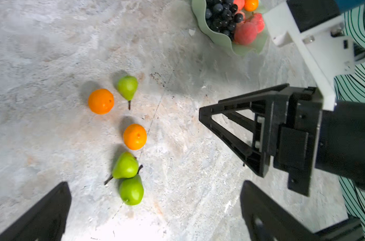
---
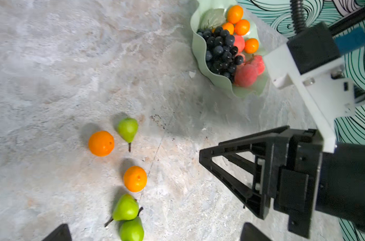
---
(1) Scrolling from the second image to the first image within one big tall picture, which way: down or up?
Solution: Down.
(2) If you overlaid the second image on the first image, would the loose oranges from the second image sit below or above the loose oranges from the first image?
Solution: Below.
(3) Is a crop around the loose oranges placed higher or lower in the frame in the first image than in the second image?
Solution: Higher.
